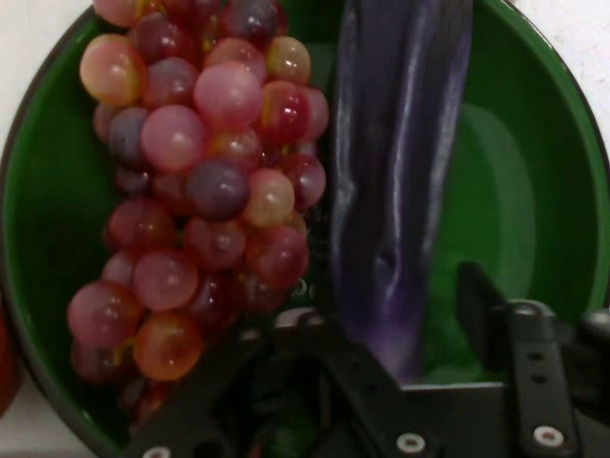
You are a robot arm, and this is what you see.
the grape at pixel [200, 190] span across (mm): 19
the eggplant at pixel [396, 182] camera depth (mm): 189
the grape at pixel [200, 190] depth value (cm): 17.1
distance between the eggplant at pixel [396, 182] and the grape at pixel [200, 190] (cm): 6.3
